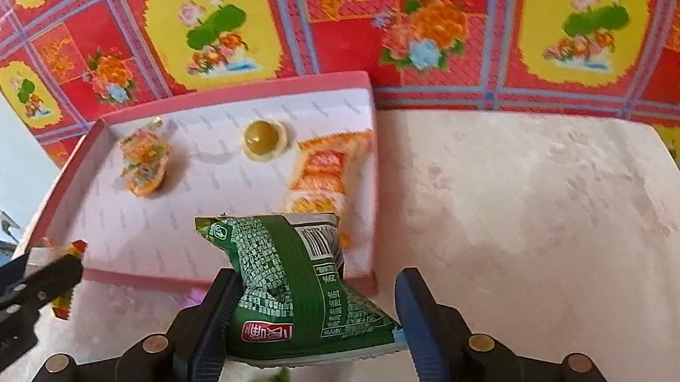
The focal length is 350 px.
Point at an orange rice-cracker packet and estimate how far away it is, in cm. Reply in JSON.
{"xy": [325, 169], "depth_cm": 21.6}
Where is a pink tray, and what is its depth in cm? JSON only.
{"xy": [144, 243], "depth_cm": 23.4}
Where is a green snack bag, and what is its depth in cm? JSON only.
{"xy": [296, 315], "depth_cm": 9.6}
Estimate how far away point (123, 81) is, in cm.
29.6
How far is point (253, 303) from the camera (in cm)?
9.8
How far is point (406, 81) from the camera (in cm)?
26.4
